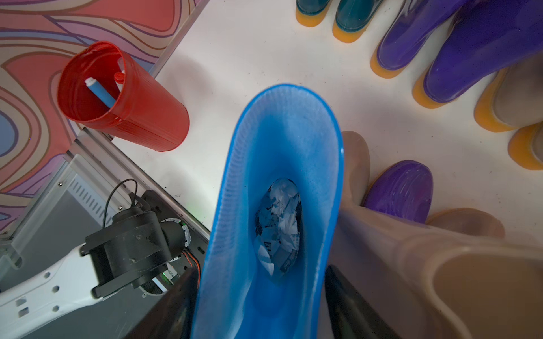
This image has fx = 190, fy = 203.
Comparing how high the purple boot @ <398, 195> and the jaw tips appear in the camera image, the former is higher.
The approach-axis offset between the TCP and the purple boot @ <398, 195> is 162 millimeters.
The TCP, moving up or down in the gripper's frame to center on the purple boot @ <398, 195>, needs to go 62 millimeters down.
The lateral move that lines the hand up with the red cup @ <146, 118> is 173 millimeters left.
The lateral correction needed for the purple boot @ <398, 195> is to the right.
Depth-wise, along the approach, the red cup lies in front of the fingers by 217 millimeters.
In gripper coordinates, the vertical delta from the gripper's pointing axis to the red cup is 26 millimeters up.
